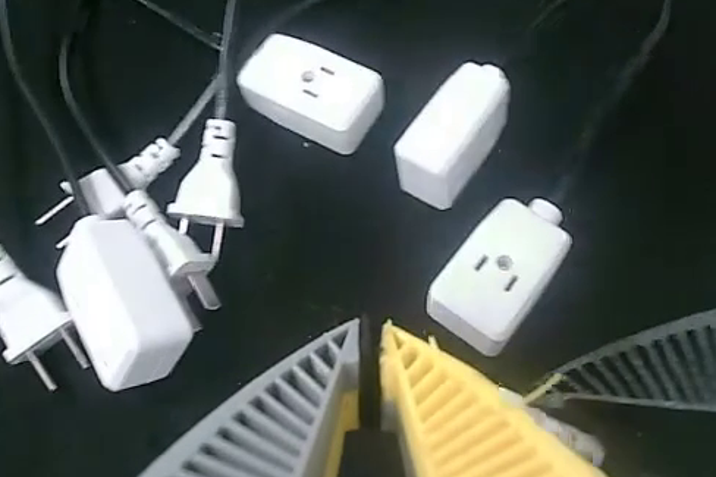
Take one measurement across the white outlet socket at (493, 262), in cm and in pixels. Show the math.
Actual span ~ 3.0 cm
Edge pixels: (465, 241), (538, 295)
Span in pixels = sqrt((538 - 465)**2 + (295 - 241)**2) = 91 px
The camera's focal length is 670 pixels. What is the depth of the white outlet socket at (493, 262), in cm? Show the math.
Distance from the camera = focal length * actual span / span in pixels = 670 * 3.0 / 91 = 22.1 cm
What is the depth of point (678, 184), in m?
0.254
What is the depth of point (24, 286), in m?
0.215
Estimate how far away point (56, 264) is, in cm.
23.1
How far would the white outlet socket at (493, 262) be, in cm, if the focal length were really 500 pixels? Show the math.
Distance from the camera = focal length * actual span / span in pixels = 500 * 3.0 / 91 = 16.5 cm
